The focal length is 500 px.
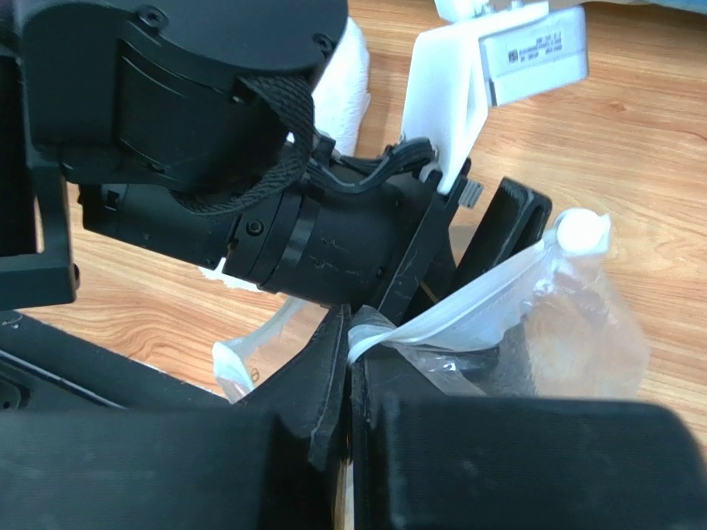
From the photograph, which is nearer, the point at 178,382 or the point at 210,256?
the point at 210,256

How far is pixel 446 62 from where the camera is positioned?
161 millimetres

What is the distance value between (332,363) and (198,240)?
0.086m

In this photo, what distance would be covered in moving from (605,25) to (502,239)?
256 mm

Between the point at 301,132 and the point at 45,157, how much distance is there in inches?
2.54

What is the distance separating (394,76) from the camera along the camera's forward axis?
36.4 centimetres

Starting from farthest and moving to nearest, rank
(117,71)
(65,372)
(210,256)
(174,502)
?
(65,372), (210,256), (117,71), (174,502)

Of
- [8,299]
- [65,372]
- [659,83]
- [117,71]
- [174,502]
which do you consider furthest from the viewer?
[65,372]

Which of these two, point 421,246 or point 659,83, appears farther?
point 659,83

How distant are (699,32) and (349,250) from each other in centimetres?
30.2

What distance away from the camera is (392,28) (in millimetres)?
373

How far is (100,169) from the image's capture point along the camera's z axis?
128 mm

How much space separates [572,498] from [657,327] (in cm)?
30.6

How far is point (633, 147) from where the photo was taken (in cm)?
31.3

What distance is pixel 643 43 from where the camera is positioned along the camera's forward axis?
1.067 feet

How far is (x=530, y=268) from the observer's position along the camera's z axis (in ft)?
0.566

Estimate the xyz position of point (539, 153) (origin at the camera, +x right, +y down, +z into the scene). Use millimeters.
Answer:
(122, -73, 326)

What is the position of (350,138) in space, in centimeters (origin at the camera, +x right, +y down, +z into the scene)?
(-0.2, -8.2, 32.2)

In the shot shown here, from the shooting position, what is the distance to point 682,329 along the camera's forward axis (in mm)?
284

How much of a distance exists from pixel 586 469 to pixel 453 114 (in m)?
0.146

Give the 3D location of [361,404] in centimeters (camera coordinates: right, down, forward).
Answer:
(0.1, 2.2, 8.0)

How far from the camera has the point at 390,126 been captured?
356 mm

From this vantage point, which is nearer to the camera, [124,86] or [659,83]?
[124,86]
